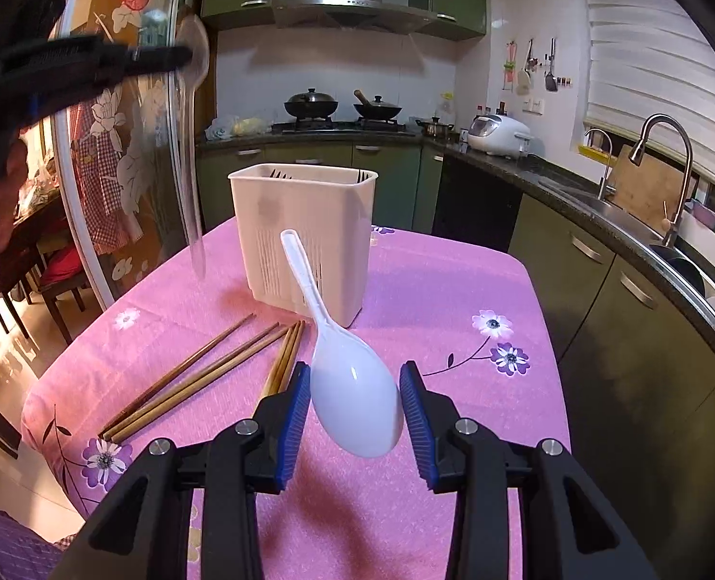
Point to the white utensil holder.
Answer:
[301,234]

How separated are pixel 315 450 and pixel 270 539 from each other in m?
0.08

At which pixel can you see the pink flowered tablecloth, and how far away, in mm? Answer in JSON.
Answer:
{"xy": [450, 291], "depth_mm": 389}

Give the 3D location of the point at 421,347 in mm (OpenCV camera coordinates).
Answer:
(67, 61, 302)

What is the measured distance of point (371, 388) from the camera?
4.57 inches

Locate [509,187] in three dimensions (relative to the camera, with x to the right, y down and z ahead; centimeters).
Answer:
(52.9, -36.0, 88.9)

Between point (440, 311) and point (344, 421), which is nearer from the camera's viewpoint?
point (344, 421)

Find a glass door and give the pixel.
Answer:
(129,129)

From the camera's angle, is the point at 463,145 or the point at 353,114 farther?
the point at 353,114

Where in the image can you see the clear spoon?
(191, 129)

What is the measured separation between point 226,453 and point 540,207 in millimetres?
958

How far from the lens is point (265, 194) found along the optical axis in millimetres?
257

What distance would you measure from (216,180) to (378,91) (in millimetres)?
1279

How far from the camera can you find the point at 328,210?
243mm

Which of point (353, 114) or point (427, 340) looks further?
point (353, 114)

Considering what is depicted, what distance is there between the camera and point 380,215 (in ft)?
5.81

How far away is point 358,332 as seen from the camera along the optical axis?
1.041ft

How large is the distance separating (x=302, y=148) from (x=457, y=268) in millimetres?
1311

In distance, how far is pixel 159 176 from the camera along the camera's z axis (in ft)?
3.29

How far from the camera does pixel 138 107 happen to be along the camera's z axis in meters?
0.72

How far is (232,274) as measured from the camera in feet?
1.32

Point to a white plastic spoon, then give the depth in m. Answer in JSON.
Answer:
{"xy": [349, 392], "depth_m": 0.115}
